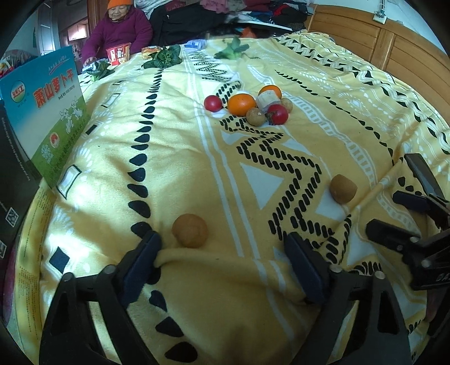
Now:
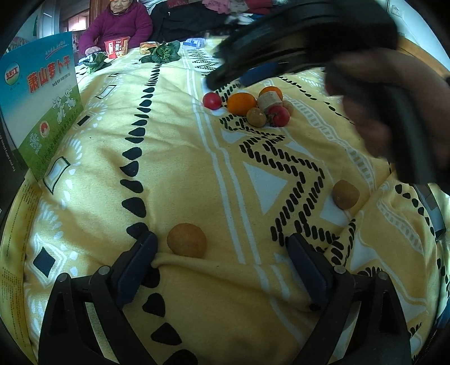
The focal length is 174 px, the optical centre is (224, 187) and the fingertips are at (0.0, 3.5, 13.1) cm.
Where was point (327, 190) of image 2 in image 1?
[324, 185]
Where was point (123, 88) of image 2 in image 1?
[127, 96]
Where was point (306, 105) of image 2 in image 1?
[306, 101]
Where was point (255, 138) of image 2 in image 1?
[253, 138]
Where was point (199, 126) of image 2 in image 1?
[200, 129]
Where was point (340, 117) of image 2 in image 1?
[341, 111]
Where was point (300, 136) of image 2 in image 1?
[299, 132]
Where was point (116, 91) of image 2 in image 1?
[120, 99]
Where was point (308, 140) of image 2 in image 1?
[307, 136]
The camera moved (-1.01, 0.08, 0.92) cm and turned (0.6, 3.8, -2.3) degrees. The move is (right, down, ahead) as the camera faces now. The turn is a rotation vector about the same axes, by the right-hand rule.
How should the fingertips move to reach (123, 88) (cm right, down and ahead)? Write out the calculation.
Match in image 1: (127, 96)
Lens distortion: too large to triangulate
Estimated depth ~ 20.2 cm
Right of the camera ~ -15.7 cm
Down from the camera ~ -15.3 cm
Offset = (right, down, depth) - fingertips = (-15.7, -15.3, 20.2) - (0.0, 3.5, 13.1) = (-15.7, -18.8, 7.1) cm
Is that point where the fingertips would close? no
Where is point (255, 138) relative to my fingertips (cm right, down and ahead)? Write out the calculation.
Match in image 1: (253, 138)
Lens distortion: small
With the camera's turn undone = (253, 138) rotated by (-0.6, -3.8, 2.3) degrees = (243, 141)
Disparity in x = 243 - 255 = -12 px
Pixels from centre = 243 - 224 = 19 px
Depth = (focal length * move right - pixels from centre * move ahead) / disparity = (174 * (-1.01) - 19 * 0.92) / (-12) = (-175.74 - 17.48) / (-12) = -193.22 / (-12) = 16.1 cm
Right of the camera ~ 3.0 cm
Down from the camera ~ -4.7 cm
Offset = (right, down, depth) - fingertips = (3.0, -4.7, 16.1) - (0.0, 3.5, 13.1) = (3.0, -8.2, 3.0) cm
Is that point where the fingertips would close? no
